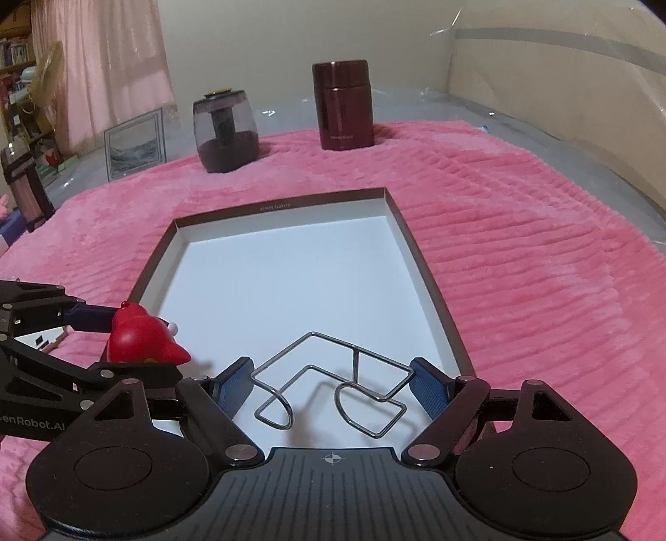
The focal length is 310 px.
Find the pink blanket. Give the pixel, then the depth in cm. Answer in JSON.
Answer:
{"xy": [541, 271], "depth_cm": 26.2}

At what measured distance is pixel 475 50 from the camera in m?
0.871

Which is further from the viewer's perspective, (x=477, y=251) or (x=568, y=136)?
(x=568, y=136)

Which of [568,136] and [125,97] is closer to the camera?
[568,136]

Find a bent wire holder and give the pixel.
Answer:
(356, 366)

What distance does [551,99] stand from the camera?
0.597 m

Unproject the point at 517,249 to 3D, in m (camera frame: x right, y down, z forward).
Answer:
(0.201, -0.041, 0.290)

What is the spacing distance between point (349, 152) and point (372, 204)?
9.42 inches

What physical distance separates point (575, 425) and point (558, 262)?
28.7 centimetres

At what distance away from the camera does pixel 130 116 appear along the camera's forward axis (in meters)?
1.600

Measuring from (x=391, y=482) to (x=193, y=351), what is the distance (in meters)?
0.221

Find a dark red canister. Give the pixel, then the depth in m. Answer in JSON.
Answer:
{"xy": [343, 106], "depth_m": 0.519}

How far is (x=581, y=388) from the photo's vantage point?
6.58 inches

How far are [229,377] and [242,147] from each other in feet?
1.778

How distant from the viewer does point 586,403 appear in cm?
15.8

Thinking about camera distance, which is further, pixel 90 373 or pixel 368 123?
pixel 368 123

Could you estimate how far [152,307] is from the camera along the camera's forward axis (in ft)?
0.865

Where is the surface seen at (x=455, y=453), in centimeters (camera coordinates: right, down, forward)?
(2.9, 3.8, 6.0)

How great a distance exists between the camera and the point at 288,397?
0.199 metres

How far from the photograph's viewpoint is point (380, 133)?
60.6cm
